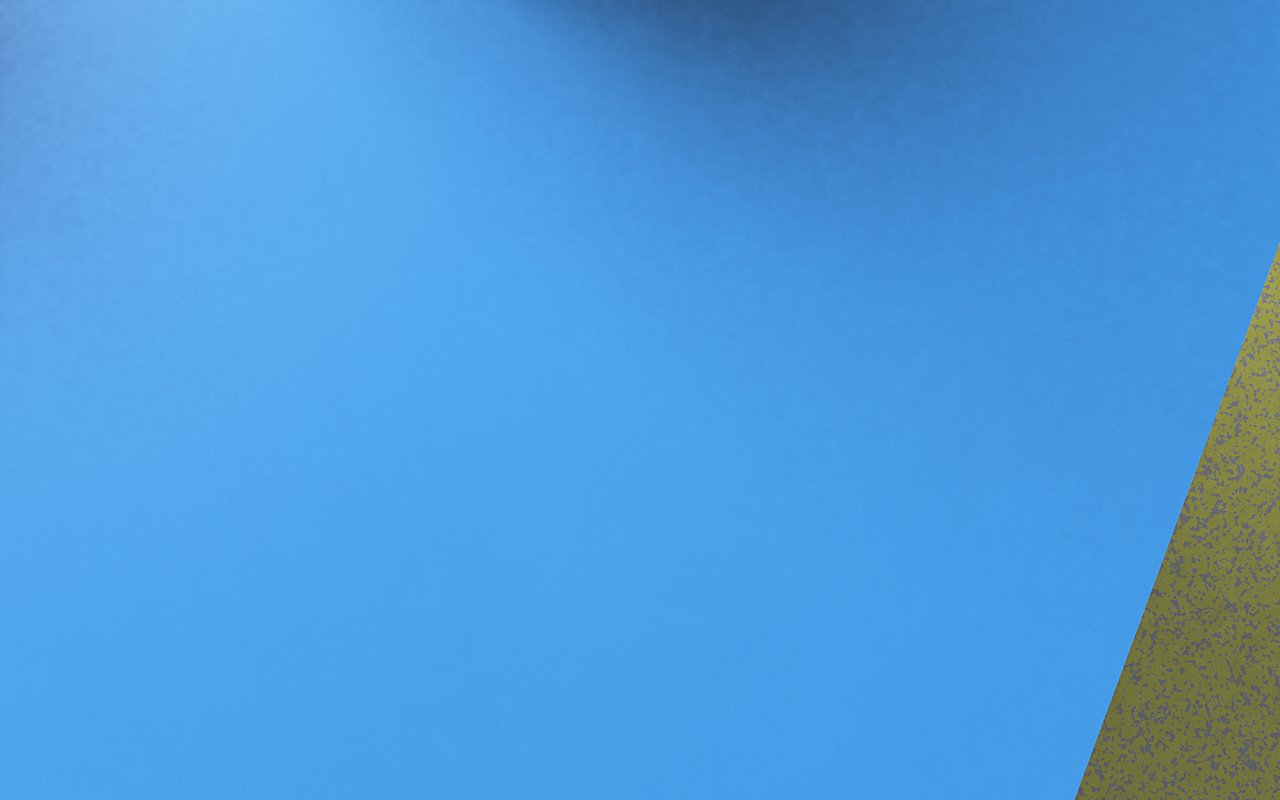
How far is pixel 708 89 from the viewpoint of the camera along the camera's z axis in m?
0.223

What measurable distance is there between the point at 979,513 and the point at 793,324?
3.6cm

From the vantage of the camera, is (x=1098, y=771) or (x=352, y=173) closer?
(x=352, y=173)

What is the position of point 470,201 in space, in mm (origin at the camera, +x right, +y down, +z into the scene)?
(-23, -27, 222)

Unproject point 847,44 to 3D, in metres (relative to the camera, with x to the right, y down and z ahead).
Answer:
(0.029, -0.049, 0.224)

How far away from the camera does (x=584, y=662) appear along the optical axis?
0.708 feet

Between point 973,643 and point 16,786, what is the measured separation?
0.129 metres

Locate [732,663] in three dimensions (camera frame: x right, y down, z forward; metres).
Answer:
(0.012, 0.035, 0.216)

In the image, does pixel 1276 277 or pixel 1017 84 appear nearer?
pixel 1017 84

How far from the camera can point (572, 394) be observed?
219 mm

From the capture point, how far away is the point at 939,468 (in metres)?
0.218

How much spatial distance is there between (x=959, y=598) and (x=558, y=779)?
59 millimetres

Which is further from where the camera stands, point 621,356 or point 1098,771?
point 1098,771

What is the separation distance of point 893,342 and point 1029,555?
0.034 metres

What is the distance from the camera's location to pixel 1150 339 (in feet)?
0.721

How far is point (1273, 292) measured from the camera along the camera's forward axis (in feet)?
1.751

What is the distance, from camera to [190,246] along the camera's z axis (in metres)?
0.222

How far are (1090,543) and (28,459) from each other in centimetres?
14.4

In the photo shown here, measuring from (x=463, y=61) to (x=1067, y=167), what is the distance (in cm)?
8.5

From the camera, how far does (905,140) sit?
0.223 meters

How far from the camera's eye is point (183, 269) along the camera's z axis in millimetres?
221
